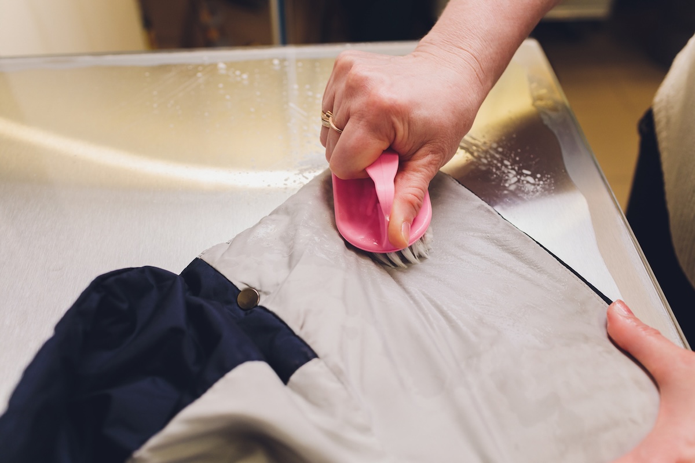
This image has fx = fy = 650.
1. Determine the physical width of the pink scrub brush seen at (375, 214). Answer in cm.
about 5.6 cm
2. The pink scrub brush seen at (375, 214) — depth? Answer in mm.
about 384 mm
